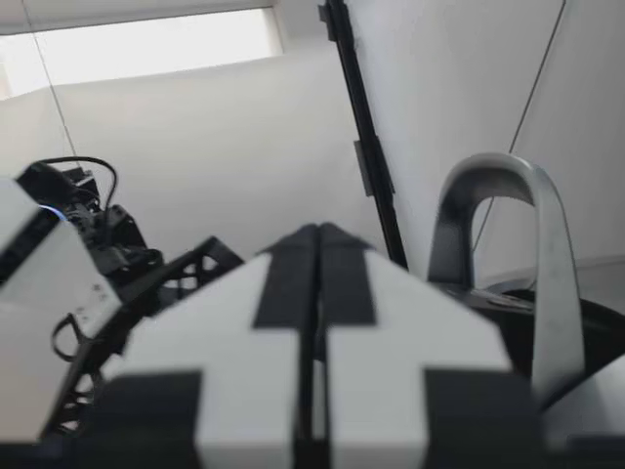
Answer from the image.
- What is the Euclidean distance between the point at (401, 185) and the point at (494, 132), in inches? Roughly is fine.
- 9 inches
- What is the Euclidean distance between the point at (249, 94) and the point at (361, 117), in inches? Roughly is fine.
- 8 inches
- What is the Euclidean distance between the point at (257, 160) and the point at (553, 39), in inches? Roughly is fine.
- 20 inches
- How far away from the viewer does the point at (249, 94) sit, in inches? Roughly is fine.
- 37 inches
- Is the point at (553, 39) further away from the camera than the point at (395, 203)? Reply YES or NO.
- NO
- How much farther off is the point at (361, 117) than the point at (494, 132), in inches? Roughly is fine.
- 9 inches
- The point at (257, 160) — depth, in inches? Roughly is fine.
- 37 inches
